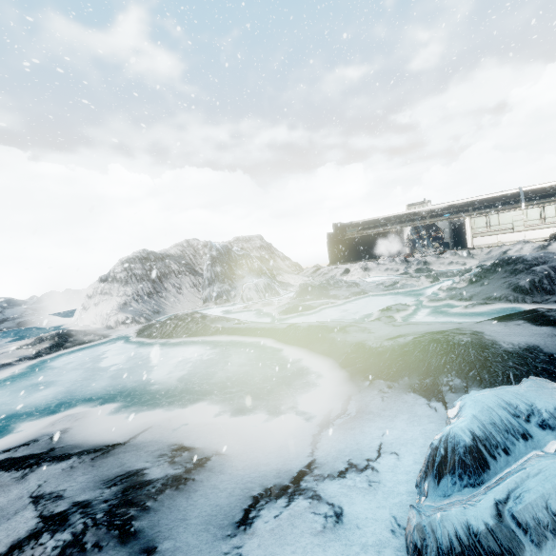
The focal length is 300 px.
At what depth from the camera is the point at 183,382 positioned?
30.0 ft

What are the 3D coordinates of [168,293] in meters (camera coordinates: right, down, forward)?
(-8.64, 1.28, 24.38)

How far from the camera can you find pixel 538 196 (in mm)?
27361

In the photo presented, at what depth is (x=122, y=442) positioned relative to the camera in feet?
18.9

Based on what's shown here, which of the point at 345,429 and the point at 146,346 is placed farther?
the point at 146,346

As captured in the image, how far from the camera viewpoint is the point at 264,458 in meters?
4.67

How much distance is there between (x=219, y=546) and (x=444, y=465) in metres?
2.52

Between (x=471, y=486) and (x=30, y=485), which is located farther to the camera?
(x=30, y=485)

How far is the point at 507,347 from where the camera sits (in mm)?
5861

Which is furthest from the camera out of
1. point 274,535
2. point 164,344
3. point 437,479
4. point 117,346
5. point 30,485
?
point 117,346

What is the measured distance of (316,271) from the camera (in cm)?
3083

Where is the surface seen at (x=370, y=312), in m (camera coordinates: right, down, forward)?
(4.28, 1.62, 13.83)

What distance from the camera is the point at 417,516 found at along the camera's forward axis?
271 cm

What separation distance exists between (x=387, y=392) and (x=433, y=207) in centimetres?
2990

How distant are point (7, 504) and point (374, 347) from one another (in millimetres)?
7156

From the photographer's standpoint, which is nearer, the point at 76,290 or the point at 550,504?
the point at 550,504

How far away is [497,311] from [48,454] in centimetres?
1310

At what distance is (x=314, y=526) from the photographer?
3.10 m

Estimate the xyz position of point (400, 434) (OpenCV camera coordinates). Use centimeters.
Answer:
(186, 238, 454)

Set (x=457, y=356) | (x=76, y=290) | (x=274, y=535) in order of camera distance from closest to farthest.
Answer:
(x=274, y=535) < (x=457, y=356) < (x=76, y=290)

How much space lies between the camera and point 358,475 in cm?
380

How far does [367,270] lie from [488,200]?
12919 mm

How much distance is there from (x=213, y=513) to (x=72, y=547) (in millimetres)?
1407
